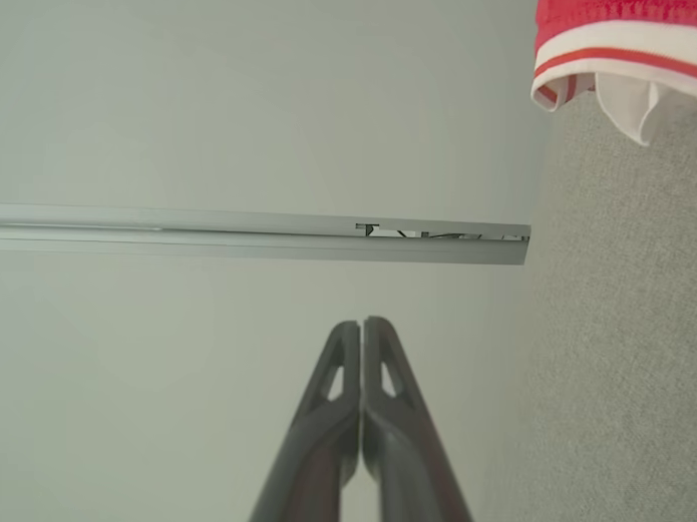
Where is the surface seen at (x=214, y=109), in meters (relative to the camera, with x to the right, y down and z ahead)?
(-0.181, -0.203, 0.674)

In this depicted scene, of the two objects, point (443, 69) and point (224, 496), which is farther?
point (224, 496)

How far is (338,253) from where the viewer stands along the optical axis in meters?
0.72

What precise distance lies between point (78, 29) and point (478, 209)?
0.58 m

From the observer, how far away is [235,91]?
2.184ft

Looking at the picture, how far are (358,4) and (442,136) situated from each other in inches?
7.64

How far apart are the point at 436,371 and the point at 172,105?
0.55 meters

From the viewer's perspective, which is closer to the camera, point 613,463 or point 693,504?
point 693,504

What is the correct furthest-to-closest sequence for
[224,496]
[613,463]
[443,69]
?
1. [224,496]
2. [443,69]
3. [613,463]

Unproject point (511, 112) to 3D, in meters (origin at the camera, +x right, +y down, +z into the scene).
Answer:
(0.213, -0.194, 0.650)

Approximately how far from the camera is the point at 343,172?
0.69 meters

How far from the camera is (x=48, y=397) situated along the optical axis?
0.78 metres

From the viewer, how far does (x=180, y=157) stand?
2.275ft

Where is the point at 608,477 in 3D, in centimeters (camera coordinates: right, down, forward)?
(14.9, 12.4, 27.2)

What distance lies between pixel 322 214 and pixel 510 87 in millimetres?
300

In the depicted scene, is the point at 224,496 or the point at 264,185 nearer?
the point at 264,185

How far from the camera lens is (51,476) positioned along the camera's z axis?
2.728 ft

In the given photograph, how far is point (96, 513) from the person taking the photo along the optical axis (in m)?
0.86

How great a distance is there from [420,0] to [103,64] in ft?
1.37

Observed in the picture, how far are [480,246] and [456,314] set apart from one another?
0.11 metres

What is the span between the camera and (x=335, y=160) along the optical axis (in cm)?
68.7

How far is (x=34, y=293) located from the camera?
721 millimetres

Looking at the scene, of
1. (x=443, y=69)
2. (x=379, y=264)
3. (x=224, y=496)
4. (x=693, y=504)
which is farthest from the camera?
(x=224, y=496)
